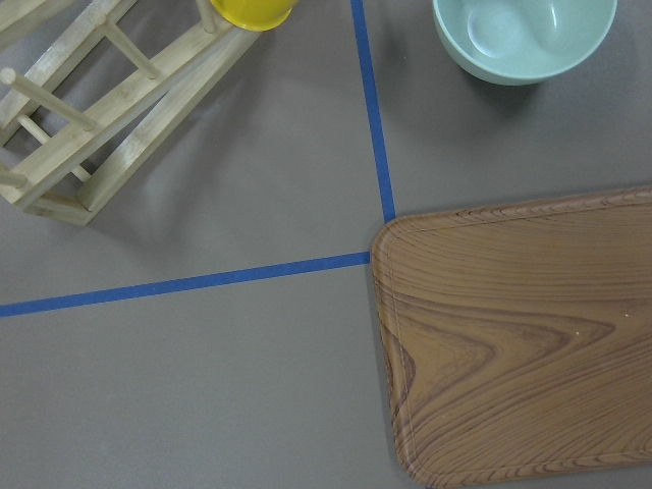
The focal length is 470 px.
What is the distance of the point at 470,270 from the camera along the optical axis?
38.1cm

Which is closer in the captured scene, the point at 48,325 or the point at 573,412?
the point at 573,412

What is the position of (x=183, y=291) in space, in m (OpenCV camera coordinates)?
(-0.120, 0.037, 0.398)

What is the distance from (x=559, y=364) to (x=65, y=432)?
0.407 m

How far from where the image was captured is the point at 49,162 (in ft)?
1.026

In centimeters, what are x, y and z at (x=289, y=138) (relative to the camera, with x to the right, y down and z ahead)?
(-3.1, -9.3, 40.4)

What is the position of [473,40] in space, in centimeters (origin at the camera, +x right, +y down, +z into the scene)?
(12.3, -17.3, 39.6)

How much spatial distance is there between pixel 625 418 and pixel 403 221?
232 millimetres

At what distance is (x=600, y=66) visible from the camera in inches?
15.63

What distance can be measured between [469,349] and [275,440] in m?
0.173

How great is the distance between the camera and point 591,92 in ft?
1.298

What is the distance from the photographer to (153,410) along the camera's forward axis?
0.393 m

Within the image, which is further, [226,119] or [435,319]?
[226,119]

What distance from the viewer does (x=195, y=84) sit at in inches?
15.41

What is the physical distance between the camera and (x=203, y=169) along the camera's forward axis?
405 millimetres

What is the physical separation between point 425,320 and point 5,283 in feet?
1.169

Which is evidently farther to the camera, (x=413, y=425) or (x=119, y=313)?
(x=119, y=313)

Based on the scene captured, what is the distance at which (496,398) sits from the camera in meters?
0.374

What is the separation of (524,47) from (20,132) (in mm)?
437

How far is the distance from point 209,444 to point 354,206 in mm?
230

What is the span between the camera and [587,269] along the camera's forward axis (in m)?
0.378
